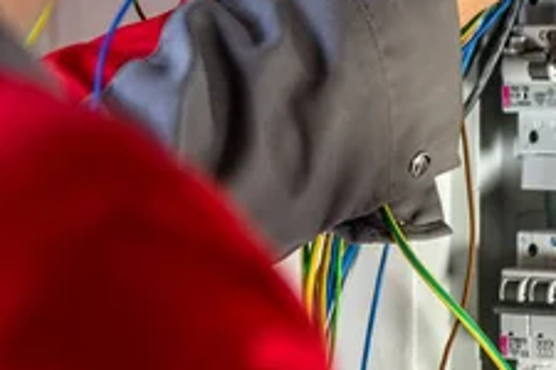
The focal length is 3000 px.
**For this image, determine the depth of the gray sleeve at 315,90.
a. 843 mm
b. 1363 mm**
b

